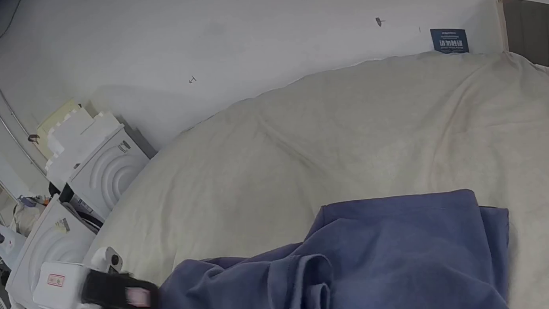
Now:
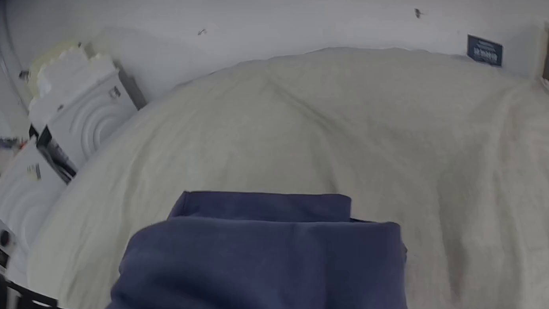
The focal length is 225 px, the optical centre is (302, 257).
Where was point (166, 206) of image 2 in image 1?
[198, 243]
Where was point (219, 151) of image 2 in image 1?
[230, 195]
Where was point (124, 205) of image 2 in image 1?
[162, 246]
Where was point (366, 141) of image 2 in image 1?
[333, 170]
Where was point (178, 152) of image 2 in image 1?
[198, 199]
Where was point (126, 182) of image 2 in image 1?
[159, 228]
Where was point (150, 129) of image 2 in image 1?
[167, 179]
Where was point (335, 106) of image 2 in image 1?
[312, 143]
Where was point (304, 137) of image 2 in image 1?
[290, 175]
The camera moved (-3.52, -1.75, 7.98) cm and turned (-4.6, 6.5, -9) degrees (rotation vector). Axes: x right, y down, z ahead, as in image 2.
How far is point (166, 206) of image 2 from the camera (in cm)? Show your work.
Same point in image 1: (198, 243)
Lens distortion: too large to triangulate
Depth ≈ 22.5 cm
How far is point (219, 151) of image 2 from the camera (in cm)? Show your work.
Same point in image 1: (230, 195)
Lens distortion: too large to triangulate
Depth ≈ 25.8 cm
